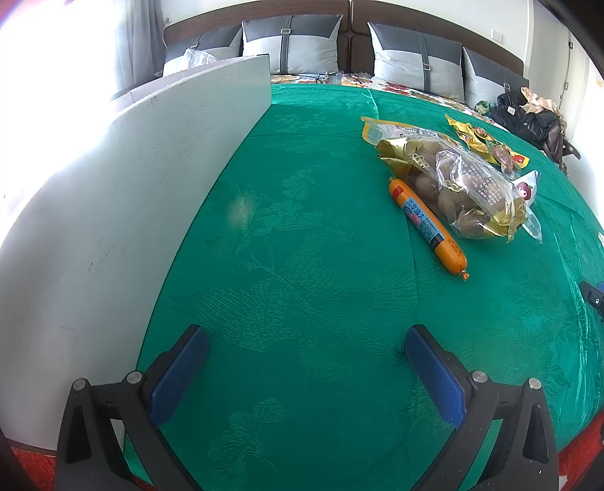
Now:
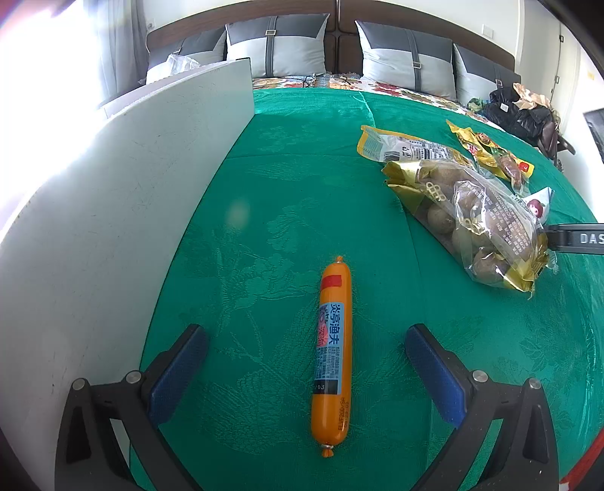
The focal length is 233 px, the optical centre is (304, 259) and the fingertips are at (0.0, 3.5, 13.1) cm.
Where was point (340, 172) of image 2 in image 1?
[344, 148]
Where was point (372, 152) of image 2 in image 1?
[374, 139]
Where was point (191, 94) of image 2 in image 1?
[209, 86]
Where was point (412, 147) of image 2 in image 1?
[408, 133]
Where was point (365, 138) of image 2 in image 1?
[368, 128]
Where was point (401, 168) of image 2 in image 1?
[391, 144]
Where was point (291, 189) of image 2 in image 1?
[303, 159]
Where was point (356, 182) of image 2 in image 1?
[357, 156]
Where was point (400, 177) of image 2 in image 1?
[391, 152]
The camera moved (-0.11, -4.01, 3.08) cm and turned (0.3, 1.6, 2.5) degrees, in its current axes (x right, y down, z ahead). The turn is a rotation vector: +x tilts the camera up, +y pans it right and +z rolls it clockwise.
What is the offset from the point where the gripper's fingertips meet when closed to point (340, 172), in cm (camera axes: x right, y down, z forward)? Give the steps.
Same point in image 1: (344, 148)
Lens distortion: too large to triangulate
Estimated depth: about 19.9 cm
Right of the camera: about 3.2 cm
Down from the camera: about -7.9 cm
Offset = (right, down, depth) - fingertips = (3.2, -7.9, 19.9) - (0.0, 3.5, 13.1) = (3.2, -11.4, 6.8) cm
Between the fingers? no
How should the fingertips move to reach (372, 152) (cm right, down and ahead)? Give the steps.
Same point in image 1: (374, 139)
Lens distortion: too large to triangulate
Estimated depth: about 18.7 cm
Right of the camera: about 6.0 cm
Down from the camera: about -9.6 cm
Offset = (right, down, depth) - fingertips = (6.0, -9.6, 18.7) - (0.0, 3.5, 13.1) = (6.0, -13.1, 5.6) cm
Between the fingers? no
